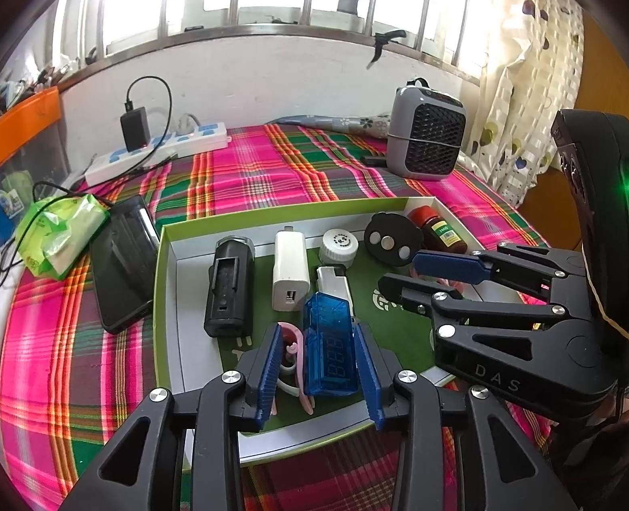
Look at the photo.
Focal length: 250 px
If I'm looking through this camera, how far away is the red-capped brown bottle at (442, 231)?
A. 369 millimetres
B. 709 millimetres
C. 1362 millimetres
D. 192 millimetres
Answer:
D
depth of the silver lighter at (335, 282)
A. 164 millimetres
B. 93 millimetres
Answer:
A
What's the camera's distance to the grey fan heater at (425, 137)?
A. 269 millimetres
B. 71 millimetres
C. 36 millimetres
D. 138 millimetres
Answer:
A
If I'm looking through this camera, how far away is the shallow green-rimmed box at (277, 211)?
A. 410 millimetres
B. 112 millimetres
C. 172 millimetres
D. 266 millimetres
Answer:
C
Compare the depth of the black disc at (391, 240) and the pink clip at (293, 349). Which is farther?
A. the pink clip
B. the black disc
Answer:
B
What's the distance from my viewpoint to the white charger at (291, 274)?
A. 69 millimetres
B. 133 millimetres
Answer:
B
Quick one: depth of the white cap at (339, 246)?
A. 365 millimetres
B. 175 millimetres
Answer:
B
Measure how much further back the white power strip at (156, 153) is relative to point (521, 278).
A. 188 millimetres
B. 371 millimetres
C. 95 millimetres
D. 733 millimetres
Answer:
A
